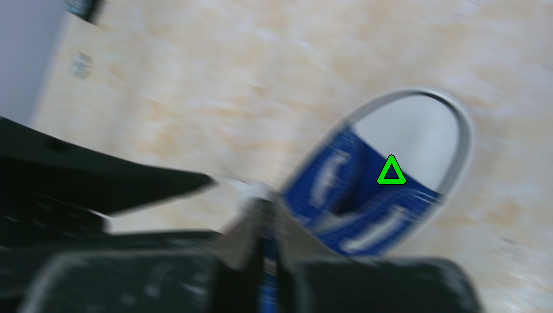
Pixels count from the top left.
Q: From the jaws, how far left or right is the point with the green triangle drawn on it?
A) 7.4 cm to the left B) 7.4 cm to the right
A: B
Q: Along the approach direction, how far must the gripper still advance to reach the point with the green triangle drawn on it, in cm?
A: 2.4 cm.
